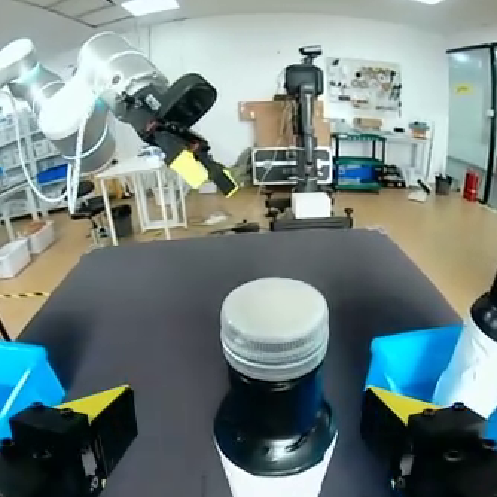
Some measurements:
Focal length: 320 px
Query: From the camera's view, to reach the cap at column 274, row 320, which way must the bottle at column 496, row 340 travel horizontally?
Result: left
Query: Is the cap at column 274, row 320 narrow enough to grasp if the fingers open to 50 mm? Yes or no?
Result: Yes.
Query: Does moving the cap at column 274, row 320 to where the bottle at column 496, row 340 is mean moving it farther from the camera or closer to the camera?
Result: farther
